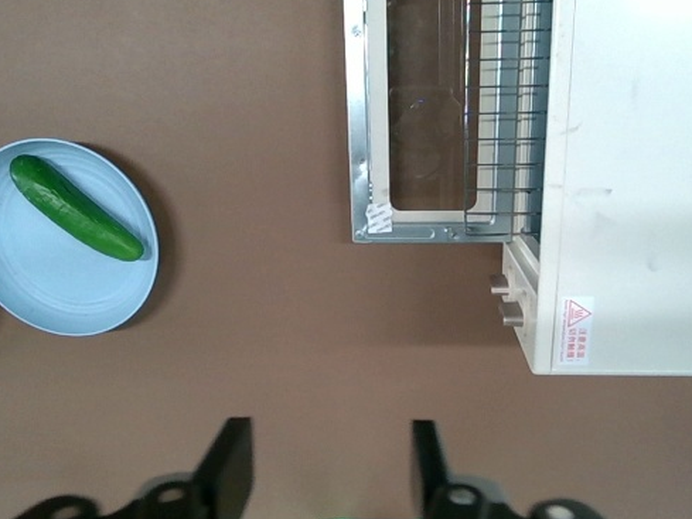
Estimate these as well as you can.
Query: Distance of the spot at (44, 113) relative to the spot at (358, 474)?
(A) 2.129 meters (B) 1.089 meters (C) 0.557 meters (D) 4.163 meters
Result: (C) 0.557 meters
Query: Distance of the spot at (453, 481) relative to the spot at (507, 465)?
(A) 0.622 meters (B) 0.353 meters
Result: (A) 0.622 meters
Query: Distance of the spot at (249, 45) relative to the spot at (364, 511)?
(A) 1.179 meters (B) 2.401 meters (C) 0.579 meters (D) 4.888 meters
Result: (C) 0.579 meters
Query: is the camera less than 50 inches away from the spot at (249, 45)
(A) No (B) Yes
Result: (B) Yes
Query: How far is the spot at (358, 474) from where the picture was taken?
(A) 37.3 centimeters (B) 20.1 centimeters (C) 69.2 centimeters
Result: (C) 69.2 centimeters
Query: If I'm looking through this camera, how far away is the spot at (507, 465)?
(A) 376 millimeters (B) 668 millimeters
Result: (B) 668 millimeters
